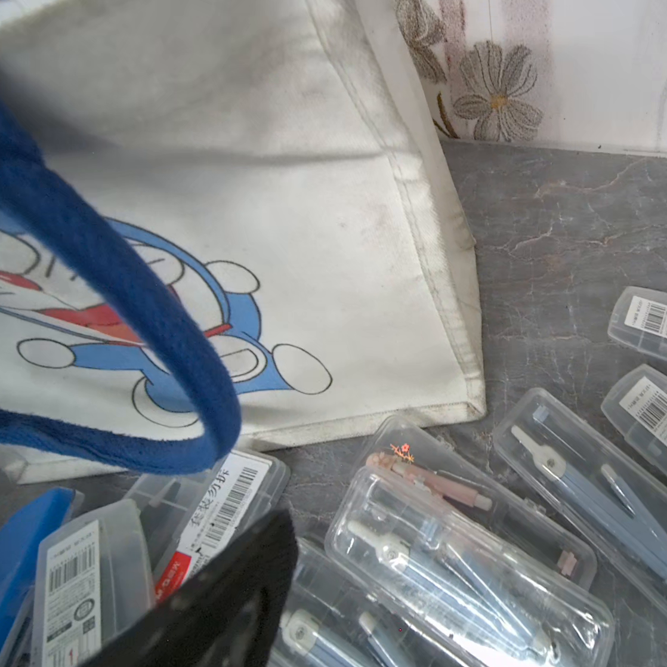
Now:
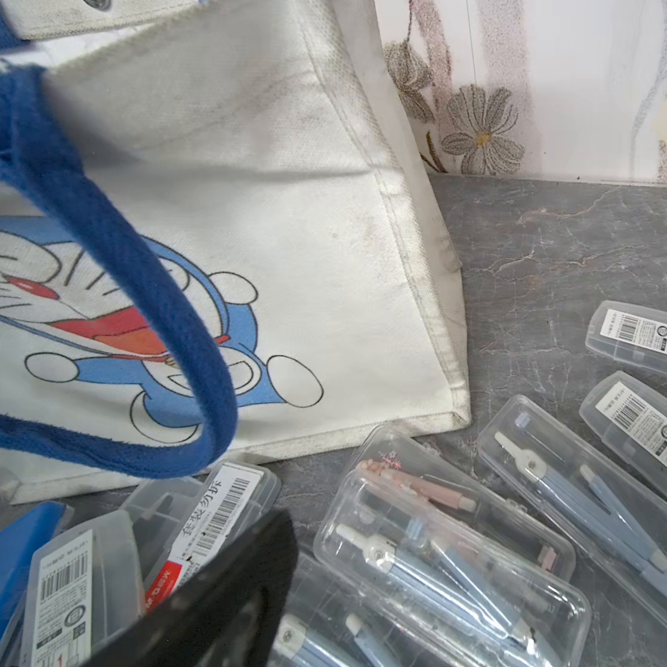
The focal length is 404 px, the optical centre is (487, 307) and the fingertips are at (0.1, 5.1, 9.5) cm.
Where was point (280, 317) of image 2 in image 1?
[285, 307]
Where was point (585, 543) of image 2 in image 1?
[606, 548]
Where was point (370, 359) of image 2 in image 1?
[382, 349]
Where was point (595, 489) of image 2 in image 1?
[617, 491]
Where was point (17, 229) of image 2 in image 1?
out of view
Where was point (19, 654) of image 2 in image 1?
[30, 645]
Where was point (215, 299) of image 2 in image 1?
[214, 288]
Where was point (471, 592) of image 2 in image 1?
[488, 599]
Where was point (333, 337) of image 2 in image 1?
[342, 327]
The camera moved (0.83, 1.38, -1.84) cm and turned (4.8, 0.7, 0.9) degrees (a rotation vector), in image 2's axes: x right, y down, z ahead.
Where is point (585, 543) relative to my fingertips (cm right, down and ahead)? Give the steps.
Same point in image 1: (606, 548)
Lens distortion: small
Without the rotation = (606, 548) rotated by (-4.8, -0.7, -0.9) degrees = (611, 593)
Disparity in y = 593 − 543 = 50 px
Pixels from centre = 593 − 307 = 286 px
Depth = (focal length × move down − pixels from centre × move ahead) ÷ disparity = (404 × 1.38 − 286 × (-1.84)) ÷ 50 = (557.52 − (-526.24)) ÷ 50 = 1083.76 ÷ 50 = 21.7 cm
Right of the camera ≈ 5.3 cm
Down from the camera ≈ 11.9 cm
From the fingertips = (right, down, depth) − fingertips = (5.3, 11.9, 21.7) − (0.1, 5.1, 9.5) = (5.2, 6.8, 12.2) cm
Is that point where the fingertips would close? no
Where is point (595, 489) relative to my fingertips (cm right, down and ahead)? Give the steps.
Same point in image 1: (617, 491)
Lens distortion: small
Without the rotation = (617, 491) rotated by (-4.8, -0.7, -0.9) degrees = (620, 531)
Disparity in y = 531 − 489 = 42 px
Pixels from centre = 531 − 307 = 224 px
Depth = (focal length × move down − pixels from centre × move ahead) ÷ disparity = (404 × 1.38 − 224 × (-1.84)) ÷ 42 = (557.52 − (-412.16)) ÷ 42 = 969.68 ÷ 42 = 23.1 cm
Right of the camera ≈ 6.2 cm
Down from the camera ≈ 9.7 cm
From the fingertips = (right, down, depth) − fingertips = (6.2, 9.7, 23.1) − (0.1, 5.1, 9.5) = (6.1, 4.6, 13.6) cm
Is that point where the fingertips would close? no
